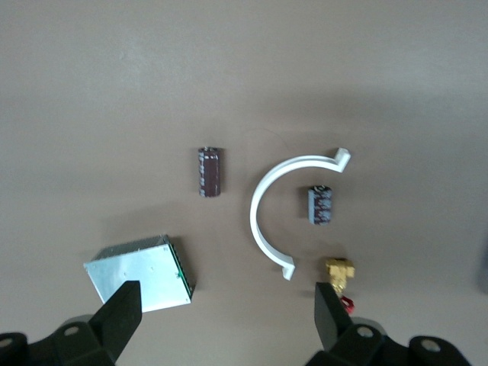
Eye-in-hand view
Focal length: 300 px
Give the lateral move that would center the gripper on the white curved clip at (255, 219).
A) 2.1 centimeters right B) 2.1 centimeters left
A
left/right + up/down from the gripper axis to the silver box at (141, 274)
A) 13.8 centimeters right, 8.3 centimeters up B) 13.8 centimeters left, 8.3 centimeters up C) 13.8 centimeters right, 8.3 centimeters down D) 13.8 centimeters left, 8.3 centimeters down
D
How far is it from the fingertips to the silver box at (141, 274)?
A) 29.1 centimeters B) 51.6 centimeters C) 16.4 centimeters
A
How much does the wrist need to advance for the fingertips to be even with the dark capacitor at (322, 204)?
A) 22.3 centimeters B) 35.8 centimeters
A
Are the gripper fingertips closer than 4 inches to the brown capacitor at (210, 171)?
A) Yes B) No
B
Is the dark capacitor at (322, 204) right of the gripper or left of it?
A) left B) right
B
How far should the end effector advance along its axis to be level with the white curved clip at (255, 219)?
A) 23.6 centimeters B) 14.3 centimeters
A
